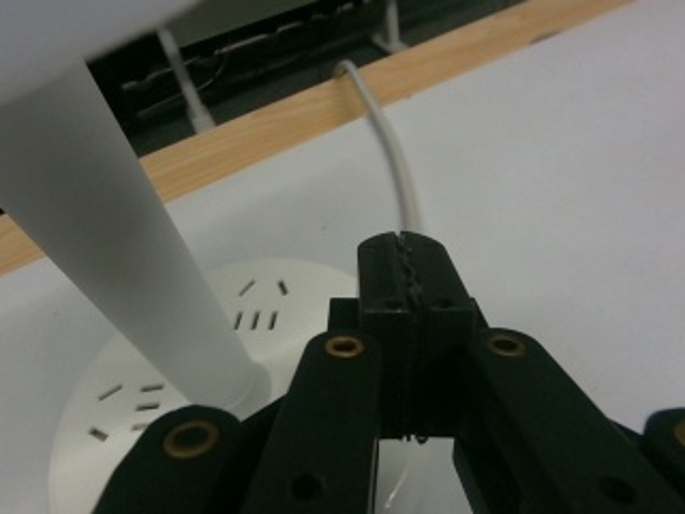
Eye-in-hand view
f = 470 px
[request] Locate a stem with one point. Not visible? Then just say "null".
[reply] (x=101, y=238)
